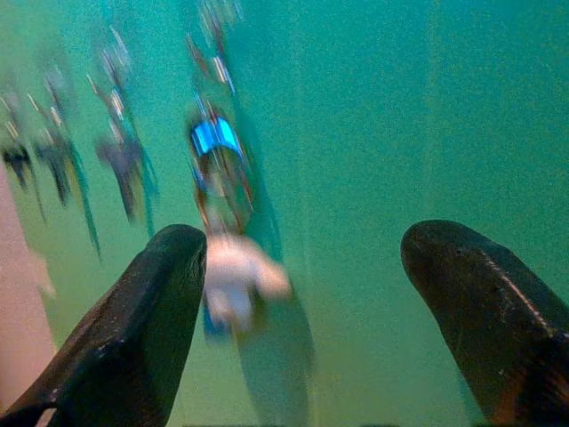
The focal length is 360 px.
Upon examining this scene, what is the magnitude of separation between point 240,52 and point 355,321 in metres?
0.116

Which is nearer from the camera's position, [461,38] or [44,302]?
[461,38]

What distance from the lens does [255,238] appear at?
16.5 cm

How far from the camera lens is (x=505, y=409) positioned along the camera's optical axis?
6.8 centimetres

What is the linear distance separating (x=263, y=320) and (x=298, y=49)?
0.122m

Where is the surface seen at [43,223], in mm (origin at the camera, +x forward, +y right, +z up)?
(350, -238, -14)

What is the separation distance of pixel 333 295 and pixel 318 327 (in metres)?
0.020

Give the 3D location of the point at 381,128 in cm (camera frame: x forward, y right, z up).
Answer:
(11.8, 3.2, 2.7)

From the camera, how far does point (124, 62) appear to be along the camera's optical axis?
0.189 m

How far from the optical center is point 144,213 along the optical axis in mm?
215

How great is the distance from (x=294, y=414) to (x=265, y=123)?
14.4 centimetres

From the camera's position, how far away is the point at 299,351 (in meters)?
0.168

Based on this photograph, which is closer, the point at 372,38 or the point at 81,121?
the point at 372,38

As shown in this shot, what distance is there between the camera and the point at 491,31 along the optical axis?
9.5 centimetres

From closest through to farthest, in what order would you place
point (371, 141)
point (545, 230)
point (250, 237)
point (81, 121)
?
point (545, 230)
point (371, 141)
point (250, 237)
point (81, 121)

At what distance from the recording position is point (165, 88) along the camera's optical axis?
174mm

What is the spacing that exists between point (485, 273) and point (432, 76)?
0.064 m

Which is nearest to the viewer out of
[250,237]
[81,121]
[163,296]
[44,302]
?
[163,296]

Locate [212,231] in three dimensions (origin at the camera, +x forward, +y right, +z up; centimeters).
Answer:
(17.9, -3.6, -1.1)

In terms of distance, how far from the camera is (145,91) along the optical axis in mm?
184

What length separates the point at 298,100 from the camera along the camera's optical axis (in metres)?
0.134

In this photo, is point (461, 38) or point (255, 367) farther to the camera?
point (255, 367)

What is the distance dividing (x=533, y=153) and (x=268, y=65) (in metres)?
0.092
